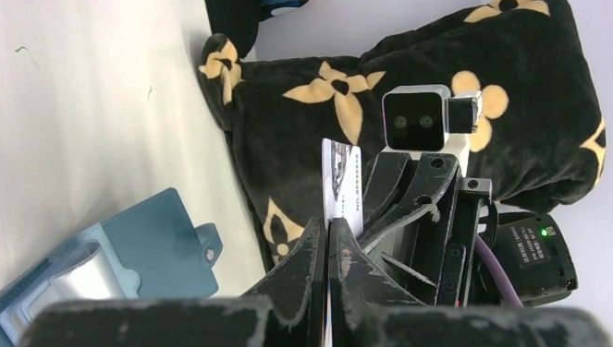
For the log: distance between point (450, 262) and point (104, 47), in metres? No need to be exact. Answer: About 0.32 metres, straight-line.
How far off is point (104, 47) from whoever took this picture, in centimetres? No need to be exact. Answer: Maybe 35 centimetres.
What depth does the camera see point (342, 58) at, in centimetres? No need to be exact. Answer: The depth is 66 centimetres.
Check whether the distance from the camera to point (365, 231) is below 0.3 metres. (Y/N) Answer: Y
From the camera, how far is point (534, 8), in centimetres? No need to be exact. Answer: Around 60 centimetres.
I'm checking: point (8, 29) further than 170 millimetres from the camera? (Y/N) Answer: Y
